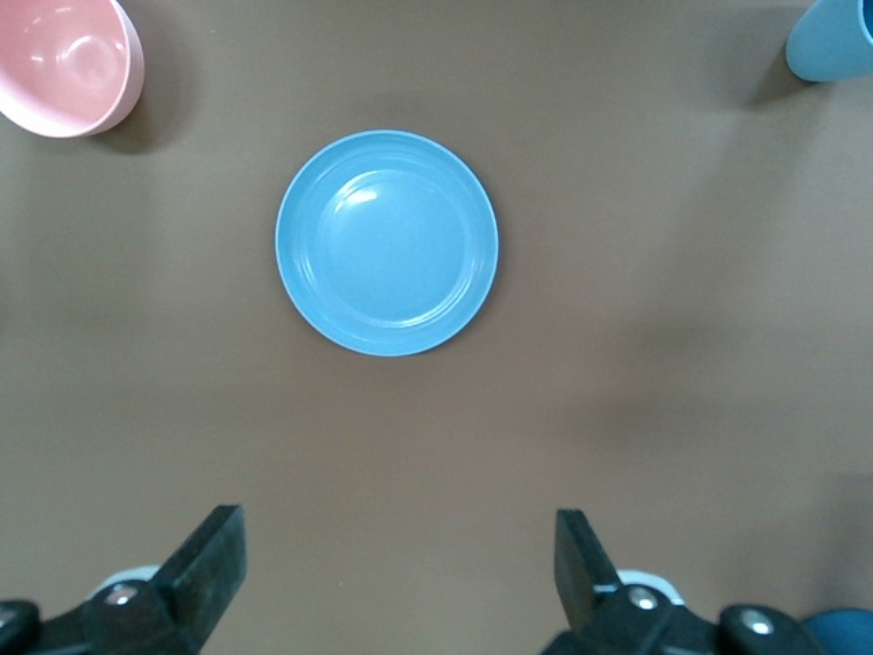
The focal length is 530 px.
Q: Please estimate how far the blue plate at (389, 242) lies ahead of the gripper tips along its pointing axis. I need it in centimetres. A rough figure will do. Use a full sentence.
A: The gripper's remaining advance to be level with the blue plate at (389, 242) is 34cm.
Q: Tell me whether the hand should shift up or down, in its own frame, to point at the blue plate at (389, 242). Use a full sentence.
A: In the end effector's frame, pointing straight at the blue plate at (389, 242) requires the gripper to move up.
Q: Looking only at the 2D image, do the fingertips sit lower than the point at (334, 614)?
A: No.
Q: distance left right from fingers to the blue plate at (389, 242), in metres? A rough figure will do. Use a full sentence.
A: In the left-right direction, the blue plate at (389, 242) is displaced from the claw by 0.03m left.
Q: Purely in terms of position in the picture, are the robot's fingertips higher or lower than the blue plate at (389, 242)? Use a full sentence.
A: The robot's fingertips are lower in the picture.
